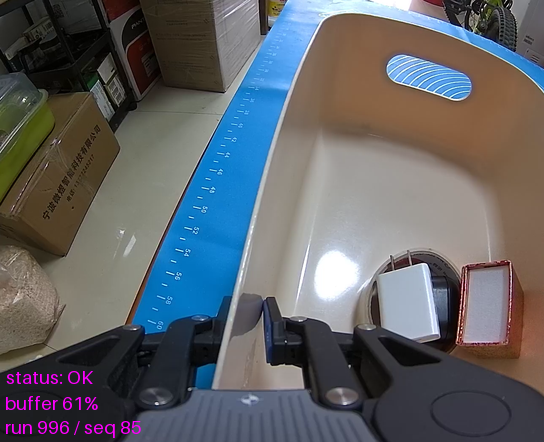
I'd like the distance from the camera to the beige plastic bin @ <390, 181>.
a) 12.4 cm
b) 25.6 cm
b)

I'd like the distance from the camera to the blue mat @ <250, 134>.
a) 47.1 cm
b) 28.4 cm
b)

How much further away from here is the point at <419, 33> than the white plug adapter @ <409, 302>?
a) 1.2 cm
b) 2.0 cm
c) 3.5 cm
c)

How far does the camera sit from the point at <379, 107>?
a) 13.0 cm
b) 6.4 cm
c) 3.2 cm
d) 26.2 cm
d)

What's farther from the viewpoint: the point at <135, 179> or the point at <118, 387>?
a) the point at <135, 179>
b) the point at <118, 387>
a)

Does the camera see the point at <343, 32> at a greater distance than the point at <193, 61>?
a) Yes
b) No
b)

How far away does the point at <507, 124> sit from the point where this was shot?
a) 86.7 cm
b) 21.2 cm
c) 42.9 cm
b)

